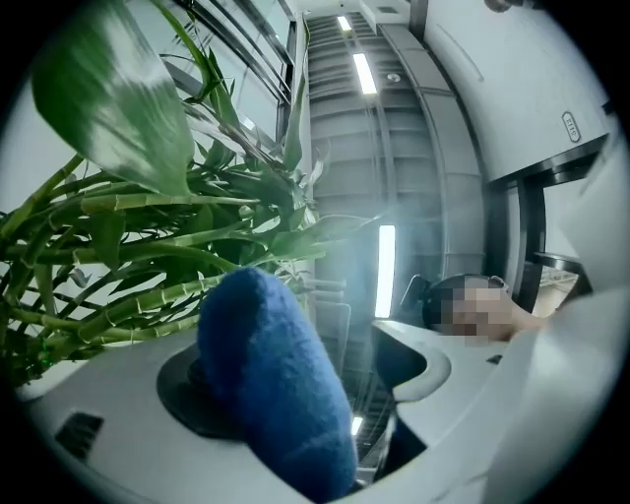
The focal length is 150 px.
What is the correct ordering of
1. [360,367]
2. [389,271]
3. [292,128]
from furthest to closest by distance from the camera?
[360,367]
[389,271]
[292,128]

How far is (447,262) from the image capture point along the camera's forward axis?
4.842 feet

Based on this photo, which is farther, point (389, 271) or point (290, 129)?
point (389, 271)

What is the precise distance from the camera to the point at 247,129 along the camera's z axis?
2.873 feet

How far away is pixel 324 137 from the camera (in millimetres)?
2123

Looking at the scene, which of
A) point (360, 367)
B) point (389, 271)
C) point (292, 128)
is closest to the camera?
point (292, 128)

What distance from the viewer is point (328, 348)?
247.6cm

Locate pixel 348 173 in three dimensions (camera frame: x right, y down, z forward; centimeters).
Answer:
(53.5, -116.8, 208.8)

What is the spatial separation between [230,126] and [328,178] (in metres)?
2.281

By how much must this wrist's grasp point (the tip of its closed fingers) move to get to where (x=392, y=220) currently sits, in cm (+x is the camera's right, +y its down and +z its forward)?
(109.9, -48.2, 182.8)

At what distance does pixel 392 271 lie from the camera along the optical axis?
70.08 inches

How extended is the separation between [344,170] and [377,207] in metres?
0.762

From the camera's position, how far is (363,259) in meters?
2.161

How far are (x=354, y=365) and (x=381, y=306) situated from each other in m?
1.502

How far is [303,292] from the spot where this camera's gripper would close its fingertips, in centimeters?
42.7

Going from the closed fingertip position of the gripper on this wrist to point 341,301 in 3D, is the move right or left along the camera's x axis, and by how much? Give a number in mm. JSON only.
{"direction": "right", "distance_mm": 365}

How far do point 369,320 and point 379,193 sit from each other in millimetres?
1980

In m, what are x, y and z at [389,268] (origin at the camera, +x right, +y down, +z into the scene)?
(0.972, 0.232, 1.790)

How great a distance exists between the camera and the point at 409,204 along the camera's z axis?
1.867 meters

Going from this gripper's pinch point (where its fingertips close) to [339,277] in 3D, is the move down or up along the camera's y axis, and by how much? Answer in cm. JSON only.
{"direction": "down", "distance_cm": 37.1}

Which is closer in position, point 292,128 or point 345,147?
point 292,128

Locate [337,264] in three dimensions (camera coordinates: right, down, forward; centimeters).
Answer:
(36.4, 21.9, 229.8)

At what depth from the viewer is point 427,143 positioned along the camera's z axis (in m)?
1.635

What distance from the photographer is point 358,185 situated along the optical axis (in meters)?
2.064

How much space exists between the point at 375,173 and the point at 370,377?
3.637 m

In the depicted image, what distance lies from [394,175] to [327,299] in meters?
2.004
